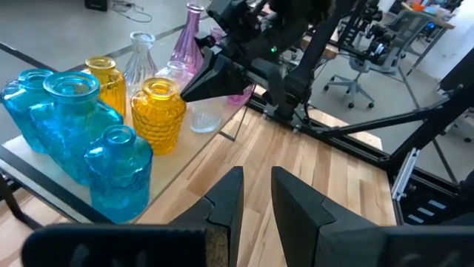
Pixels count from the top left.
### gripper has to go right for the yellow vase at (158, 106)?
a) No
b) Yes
a

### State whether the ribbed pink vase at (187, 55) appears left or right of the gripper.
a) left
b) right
a

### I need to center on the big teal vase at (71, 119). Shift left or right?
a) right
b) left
b

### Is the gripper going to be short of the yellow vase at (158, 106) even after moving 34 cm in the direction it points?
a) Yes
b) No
b

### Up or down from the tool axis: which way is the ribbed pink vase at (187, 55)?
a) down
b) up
b

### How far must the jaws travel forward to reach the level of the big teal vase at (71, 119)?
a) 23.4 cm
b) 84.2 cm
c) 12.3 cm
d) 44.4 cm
c

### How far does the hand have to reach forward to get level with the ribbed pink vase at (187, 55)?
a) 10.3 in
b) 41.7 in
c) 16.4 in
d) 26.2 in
c

